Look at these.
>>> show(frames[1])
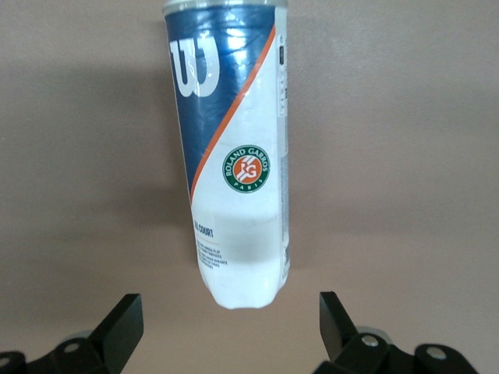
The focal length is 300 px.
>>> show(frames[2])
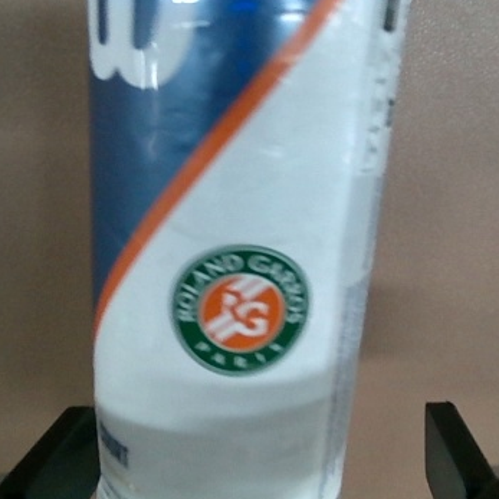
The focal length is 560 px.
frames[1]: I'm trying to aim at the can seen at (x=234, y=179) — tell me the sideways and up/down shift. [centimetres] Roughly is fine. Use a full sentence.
You point straight at the can seen at (x=234, y=179) after moving 0 cm right and 6 cm up.
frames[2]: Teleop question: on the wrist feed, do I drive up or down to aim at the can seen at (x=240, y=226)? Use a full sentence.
Aiming the end effector at the can seen at (x=240, y=226) requires, in the camera image, a move up.
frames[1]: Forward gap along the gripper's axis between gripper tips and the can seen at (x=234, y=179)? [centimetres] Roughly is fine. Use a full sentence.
The axial distance from the jaws to the can seen at (x=234, y=179) is 3 cm.
